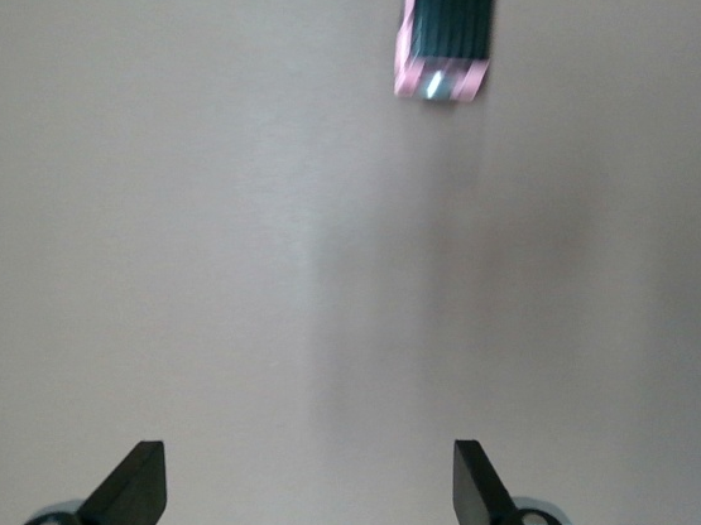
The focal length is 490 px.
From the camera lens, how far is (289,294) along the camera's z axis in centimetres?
33.5

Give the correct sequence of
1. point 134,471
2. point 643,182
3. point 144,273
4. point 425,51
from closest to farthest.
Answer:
point 134,471
point 425,51
point 643,182
point 144,273

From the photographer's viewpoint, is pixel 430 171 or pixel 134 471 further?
pixel 430 171

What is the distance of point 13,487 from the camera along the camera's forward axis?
370 millimetres

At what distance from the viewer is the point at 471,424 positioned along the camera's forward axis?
1.122 ft

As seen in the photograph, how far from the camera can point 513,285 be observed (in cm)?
32.6

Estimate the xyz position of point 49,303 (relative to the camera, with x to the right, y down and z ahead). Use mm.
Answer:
(-217, 30, 346)

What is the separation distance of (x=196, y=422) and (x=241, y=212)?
0.157m

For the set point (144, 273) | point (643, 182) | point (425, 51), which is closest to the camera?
point (425, 51)

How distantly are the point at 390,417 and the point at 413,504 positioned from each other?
0.227ft

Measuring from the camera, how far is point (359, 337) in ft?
1.106

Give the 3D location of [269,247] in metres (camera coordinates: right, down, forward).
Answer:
(-0.055, -0.010, 0.331)

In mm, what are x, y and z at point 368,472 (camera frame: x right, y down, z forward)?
(13, 152, 352)

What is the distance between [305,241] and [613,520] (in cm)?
29.3

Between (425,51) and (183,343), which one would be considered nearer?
(425,51)

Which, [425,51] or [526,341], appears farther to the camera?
[526,341]

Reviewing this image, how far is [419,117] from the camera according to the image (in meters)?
0.313

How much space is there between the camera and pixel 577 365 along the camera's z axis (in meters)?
0.332

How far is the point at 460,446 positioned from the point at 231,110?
10.16 inches

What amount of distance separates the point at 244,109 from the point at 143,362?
193 millimetres

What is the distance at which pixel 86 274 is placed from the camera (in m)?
0.341

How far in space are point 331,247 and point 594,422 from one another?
0.710ft

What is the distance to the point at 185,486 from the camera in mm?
362
